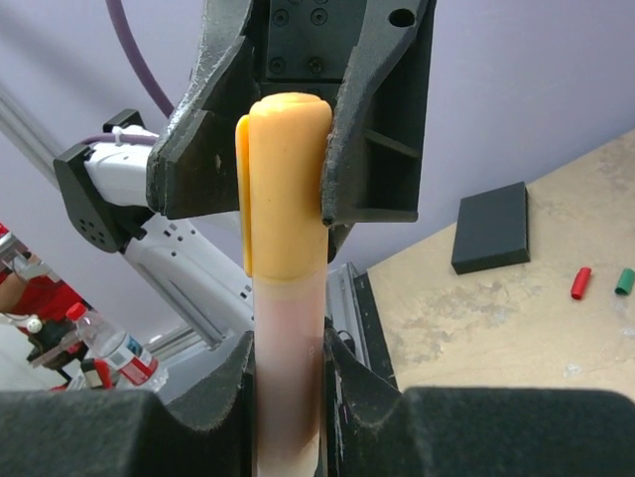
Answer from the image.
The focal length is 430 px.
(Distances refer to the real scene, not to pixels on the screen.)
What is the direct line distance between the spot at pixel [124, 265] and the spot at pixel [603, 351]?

78.4 cm

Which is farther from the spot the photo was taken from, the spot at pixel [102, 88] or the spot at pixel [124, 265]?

The spot at pixel [124, 265]

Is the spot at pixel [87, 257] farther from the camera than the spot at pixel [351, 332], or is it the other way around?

The spot at pixel [87, 257]

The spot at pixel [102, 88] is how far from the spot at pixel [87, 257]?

35.4 cm

